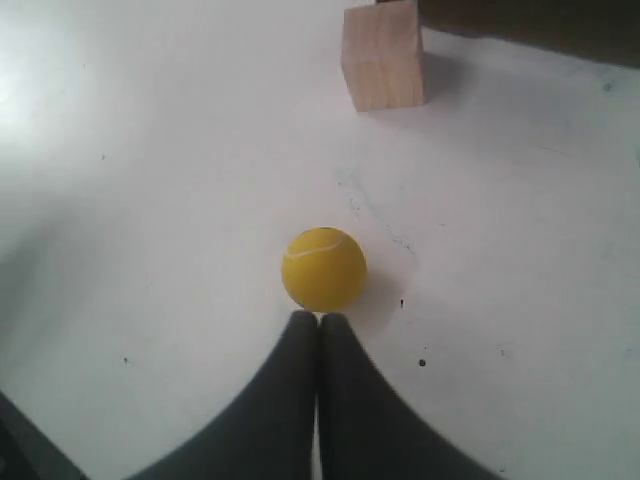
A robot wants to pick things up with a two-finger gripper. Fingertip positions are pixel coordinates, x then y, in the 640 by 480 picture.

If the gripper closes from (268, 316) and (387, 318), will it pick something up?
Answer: No

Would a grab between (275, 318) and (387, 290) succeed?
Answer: No

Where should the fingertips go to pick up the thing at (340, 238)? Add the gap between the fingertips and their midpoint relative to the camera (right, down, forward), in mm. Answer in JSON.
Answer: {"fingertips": [[280, 309], [373, 237]], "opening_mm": 81, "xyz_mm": [6, 38, 340]}

